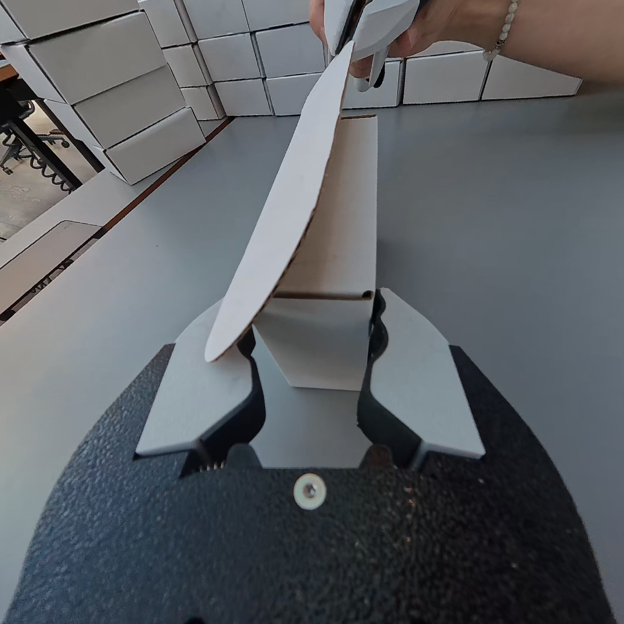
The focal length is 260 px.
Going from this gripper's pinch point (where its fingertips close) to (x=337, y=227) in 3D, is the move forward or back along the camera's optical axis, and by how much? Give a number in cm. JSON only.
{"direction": "back", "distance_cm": 2.9}

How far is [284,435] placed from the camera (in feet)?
0.555

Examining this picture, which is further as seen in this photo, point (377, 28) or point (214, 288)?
point (214, 288)

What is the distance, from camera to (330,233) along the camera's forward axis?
0.370 feet

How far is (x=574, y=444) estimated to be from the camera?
0.462 feet

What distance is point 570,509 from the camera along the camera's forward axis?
0.164ft

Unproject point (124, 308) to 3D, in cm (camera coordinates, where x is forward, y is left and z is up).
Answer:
(26.4, 18.9, 0.3)

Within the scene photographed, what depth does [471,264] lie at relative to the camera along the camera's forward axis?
0.219 m

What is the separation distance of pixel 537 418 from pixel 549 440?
0.011m

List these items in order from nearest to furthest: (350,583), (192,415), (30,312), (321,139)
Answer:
1. (350,583)
2. (192,415)
3. (321,139)
4. (30,312)

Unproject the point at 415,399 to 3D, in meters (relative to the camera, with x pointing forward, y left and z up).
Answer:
(0.071, -0.028, -0.024)

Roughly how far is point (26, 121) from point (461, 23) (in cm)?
508.8

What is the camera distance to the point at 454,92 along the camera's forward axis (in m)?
0.375

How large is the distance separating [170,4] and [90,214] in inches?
13.37

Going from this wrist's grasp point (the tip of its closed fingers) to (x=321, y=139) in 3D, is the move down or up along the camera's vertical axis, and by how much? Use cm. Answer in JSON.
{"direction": "up", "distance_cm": 6.0}

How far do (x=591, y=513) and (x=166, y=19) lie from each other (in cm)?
72.4

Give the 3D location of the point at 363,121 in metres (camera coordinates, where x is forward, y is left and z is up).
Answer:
(0.164, -0.032, 0.120)

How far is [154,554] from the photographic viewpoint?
0.136 ft

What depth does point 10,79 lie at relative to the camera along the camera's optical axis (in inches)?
43.28

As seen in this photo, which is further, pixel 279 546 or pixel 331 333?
pixel 331 333

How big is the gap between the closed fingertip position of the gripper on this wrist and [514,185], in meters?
0.265

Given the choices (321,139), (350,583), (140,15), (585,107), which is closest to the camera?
(350,583)

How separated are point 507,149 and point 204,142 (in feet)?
1.519

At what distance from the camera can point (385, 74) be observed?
0.380 metres

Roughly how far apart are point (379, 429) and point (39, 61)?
50.4 centimetres

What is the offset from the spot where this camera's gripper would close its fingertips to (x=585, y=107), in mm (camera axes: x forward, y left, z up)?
(175, -332, 238)

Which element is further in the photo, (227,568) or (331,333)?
(331,333)
